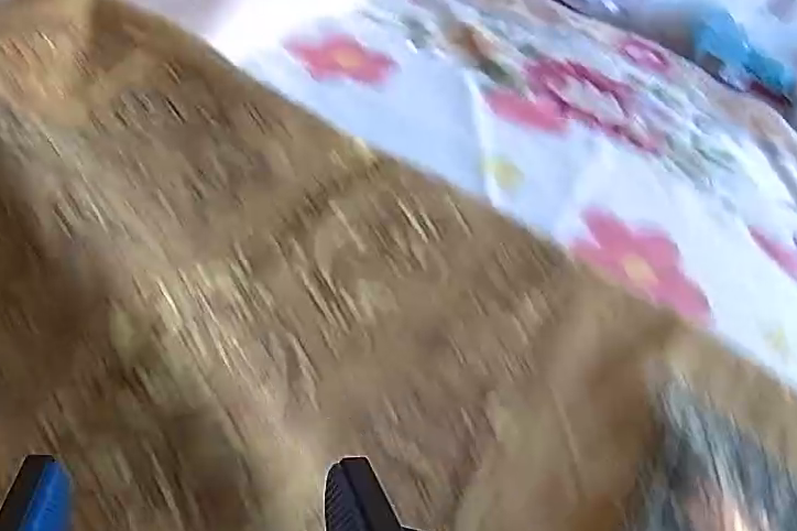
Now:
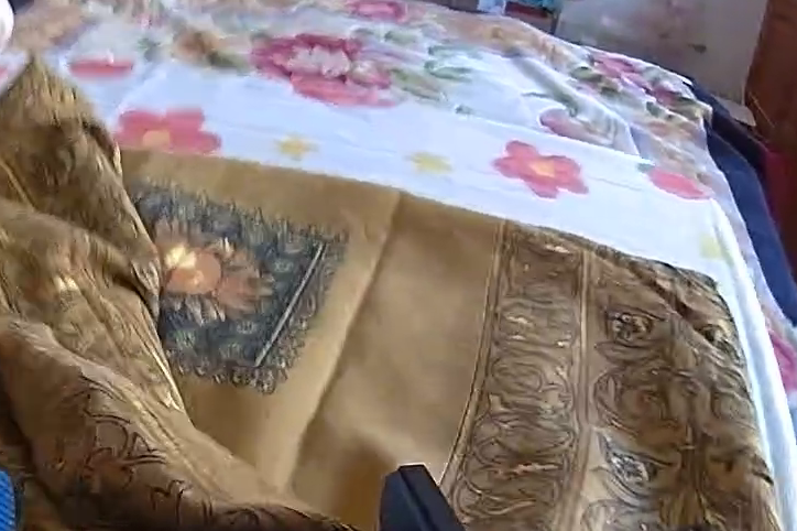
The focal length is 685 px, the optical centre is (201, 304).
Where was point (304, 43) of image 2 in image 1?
[575, 73]
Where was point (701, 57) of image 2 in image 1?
out of view
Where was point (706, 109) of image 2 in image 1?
out of view
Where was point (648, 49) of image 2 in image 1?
out of view
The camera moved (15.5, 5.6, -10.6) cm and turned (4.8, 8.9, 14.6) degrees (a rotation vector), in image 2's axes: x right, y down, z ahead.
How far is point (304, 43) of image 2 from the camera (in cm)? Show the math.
Match in image 1: (575, 73)
Lens distortion: too large to triangulate
Depth by eye ≈ 104.6 cm
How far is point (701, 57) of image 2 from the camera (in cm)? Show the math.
Match in image 1: out of view, so can't triangulate
Depth by eye ≈ 142.1 cm
